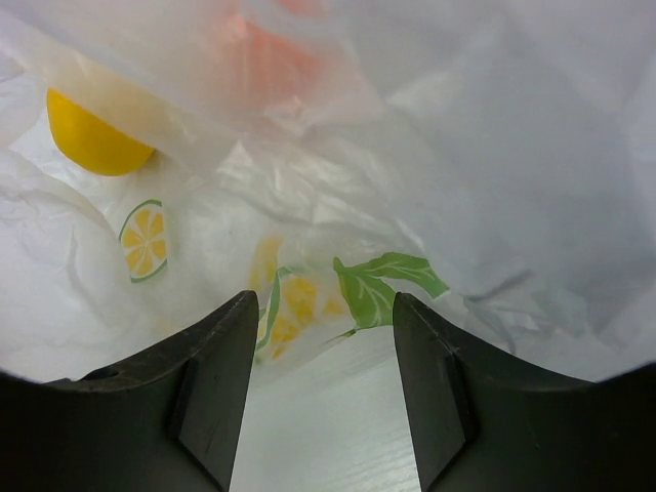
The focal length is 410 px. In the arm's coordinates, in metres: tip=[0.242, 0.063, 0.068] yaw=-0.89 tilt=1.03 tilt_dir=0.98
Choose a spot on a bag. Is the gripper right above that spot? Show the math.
Bag: pixel (385, 133)
Where the gripper would land: (380, 297)
Gap right in the picture ≈ 0.001 m
Gap up in the picture ≈ 0.088 m
Picture right, in the arm's axes = (cos(yaw), sin(yaw)) = (cos(-0.89), sin(-0.89)) = (0.629, -0.777)
Picture up, in the arm's axes = (-sin(yaw), cos(yaw)) = (0.777, 0.629)
Move = gap right * picture right + gap up * picture up = 0.001 * (0.629, -0.777) + 0.088 * (0.777, 0.629) = (0.069, 0.055) m
New position = tip + move = (0.242, 0.063) + (0.069, 0.055) = (0.311, 0.118) m
Length of the move = sqrt(0.069^2 + 0.055^2) = 0.088 m
Lined up (within 0.02 m)? 0.088 >= 0.02, so no
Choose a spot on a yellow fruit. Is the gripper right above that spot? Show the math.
Yellow fruit: pixel (85, 138)
Where the gripper would land: (380, 297)
Gap right in the picture ≈ -0.181 m
Gap up in the picture ≈ 0.101 m
Picture right, in the arm's axes = (cos(yaw), sin(yaw)) = (cos(-0.89), sin(-0.89)) = (0.629, -0.777)
Picture up, in the arm's axes = (-sin(yaw), cos(yaw)) = (0.777, 0.629)
Move = gap right * picture right + gap up * picture up = -0.181 * (0.629, -0.777) + 0.101 * (0.777, 0.629) = (-0.035, 0.204) m
New position = tip + move = (0.242, 0.063) + (-0.035, 0.204) = (0.207, 0.267) m
Length of the move = sqrt((-0.035)^2 + 0.204^2) = 0.207 m
Lined up (within 0.02 m)? 0.207 >= 0.02, so no
